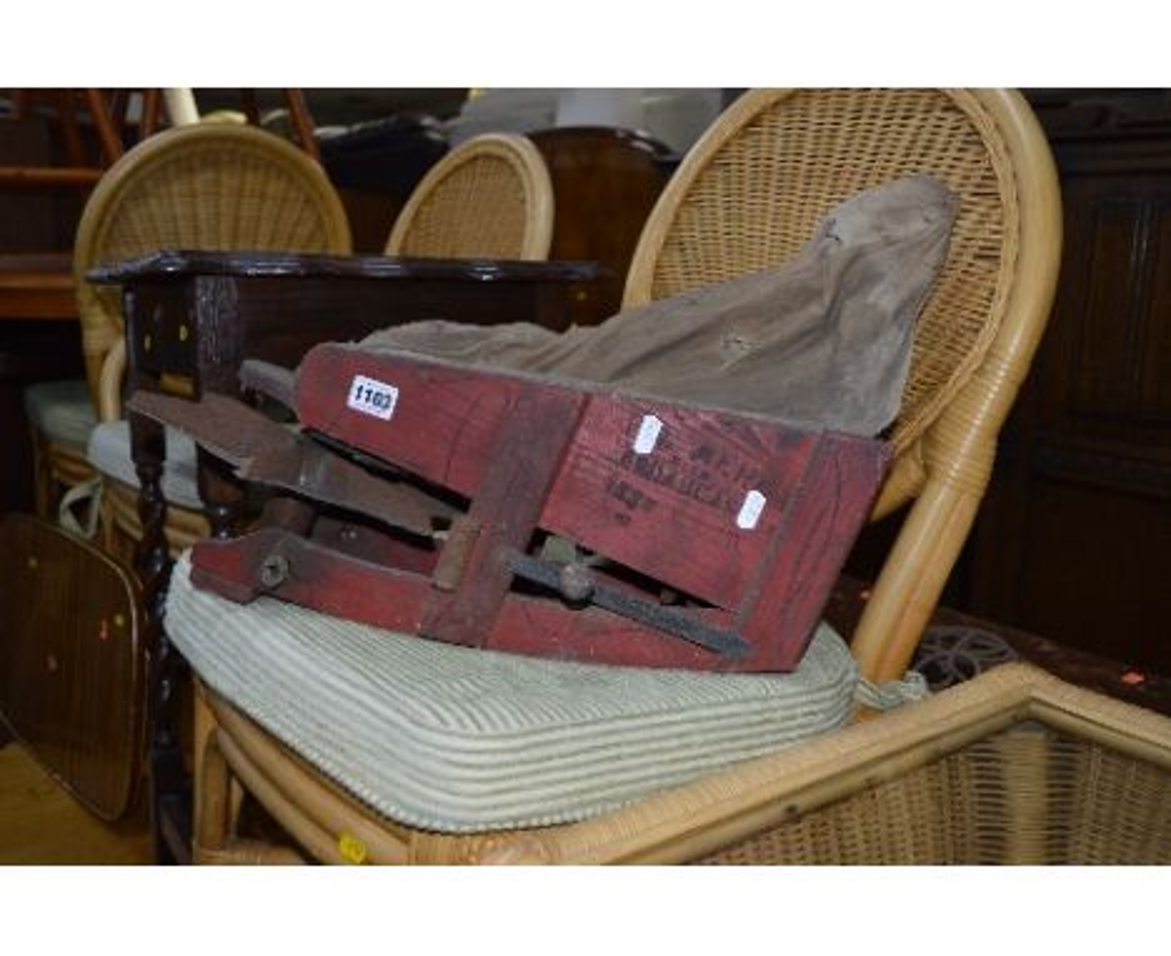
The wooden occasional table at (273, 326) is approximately fifty-six centimetres in width.
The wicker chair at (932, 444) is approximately fifty-two centimetres in width.
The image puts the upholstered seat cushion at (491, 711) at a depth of one hundred three centimetres.
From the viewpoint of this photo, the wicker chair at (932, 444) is one hundred twenty-eight centimetres away.
